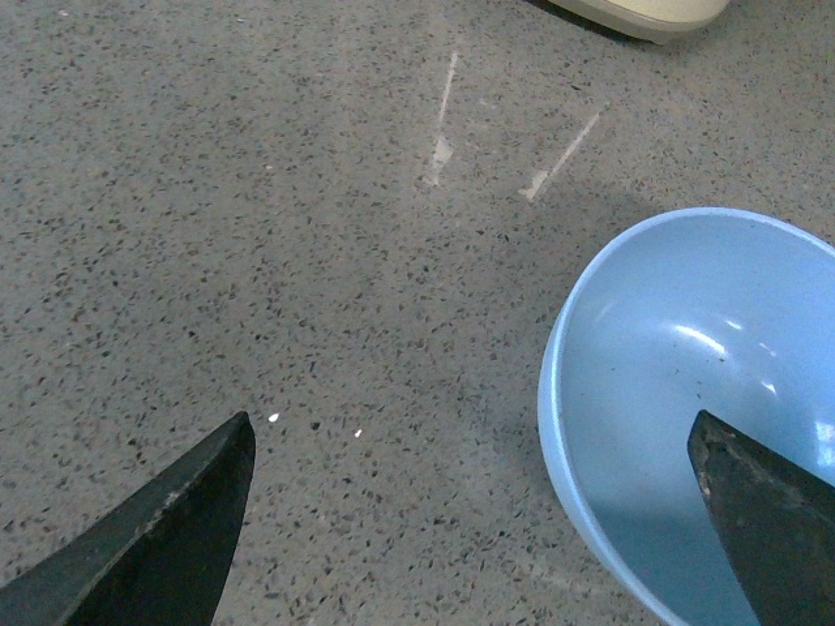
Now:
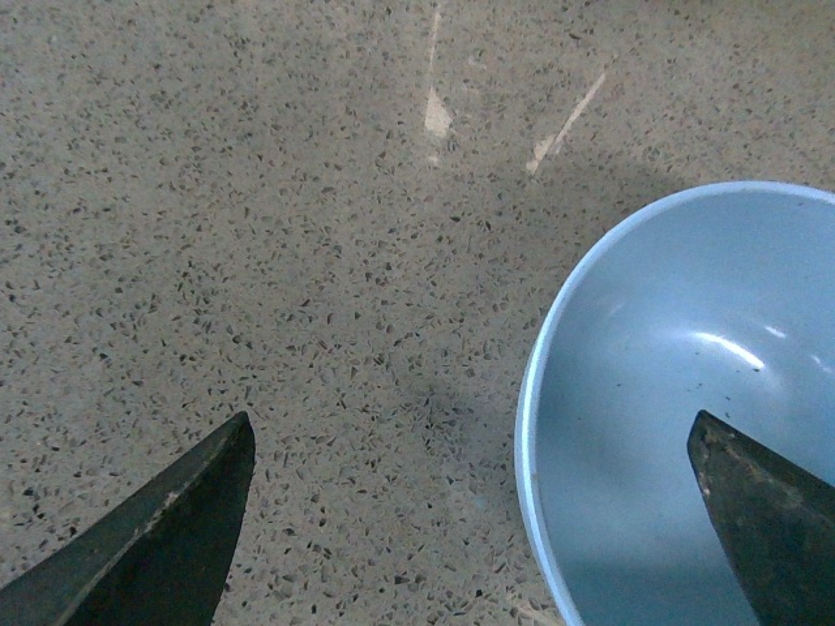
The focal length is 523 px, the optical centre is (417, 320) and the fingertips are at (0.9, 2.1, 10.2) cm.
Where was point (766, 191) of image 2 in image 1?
[727, 215]
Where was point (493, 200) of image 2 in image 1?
[511, 218]
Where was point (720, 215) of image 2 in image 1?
[692, 234]
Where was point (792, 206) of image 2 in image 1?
[746, 228]
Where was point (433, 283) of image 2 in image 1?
[463, 283]
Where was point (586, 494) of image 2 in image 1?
[589, 454]
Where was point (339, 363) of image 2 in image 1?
[387, 345]
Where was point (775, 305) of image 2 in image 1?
[736, 306]
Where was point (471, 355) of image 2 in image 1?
[494, 342]
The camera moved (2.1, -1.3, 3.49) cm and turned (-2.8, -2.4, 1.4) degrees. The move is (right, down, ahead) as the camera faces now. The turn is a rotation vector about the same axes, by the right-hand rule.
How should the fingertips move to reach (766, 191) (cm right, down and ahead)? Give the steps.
In image 1: (727, 215)
Lens distortion: small
Corrected for the turn = (727, 215) rotated by (2.8, 2.4, -1.4) degrees = (758, 177)
Parallax in y = 177 - 191 = -14 px
Pixels from centre = 177 - 320 = -143 px
Depth = (focal length × move down - pixels from centre × move ahead) / parallax = (523 × (-1.3) - (-143) × 3.49) / (-14) = (-679.9 - (-499.07)) / (-14) = -180.83 / (-14) = 12.9 cm
Right of the camera = (x - centre x) × depth / focal length = (766 - 417) × 12.9 / 523 = 8.6 cm
Down from the camera = (y - centre y) × depth / focal length = (191 - 320) × 12.9 / 523 = -3.2 cm
Offset = (right, down, depth) - fingertips = (8.6, -3.2, 12.9) - (0.9, 2.1, 10.2) = (7.7, -5.3, 2.7) cm
Would closing now pinch that exact spot? no
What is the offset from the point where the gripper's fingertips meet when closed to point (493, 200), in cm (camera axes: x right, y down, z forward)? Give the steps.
In image 1: (511, 218)
Lens distortion: small
Corrected for the turn = (511, 218) rotated by (2.8, 2.4, -1.4) degrees = (532, 188)
Parallax in x = 532 - 493 = 39 px
Pixels from centre = 532 - 417 = 115 px
Depth = (focal length × move right - pixels from centre × move ahead) / parallax = (523 × 2.1 - 115 × 3.49) / 39 = (1098.3 - 401.35) / 39 = 696.95 / 39 = 17.9 cm
Right of the camera = (x - centre x) × depth / focal length = (493 - 417) × 17.9 / 523 = 2.6 cm
Down from the camera = (y - centre y) × depth / focal length = (200 - 320) × 17.9 / 523 = -4.1 cm
Offset = (right, down, depth) - fingertips = (2.6, -4.1, 17.9) - (0.9, 2.1, 10.2) = (1.7, -6.2, 7.7) cm
Would closing now pinch that exact spot? no
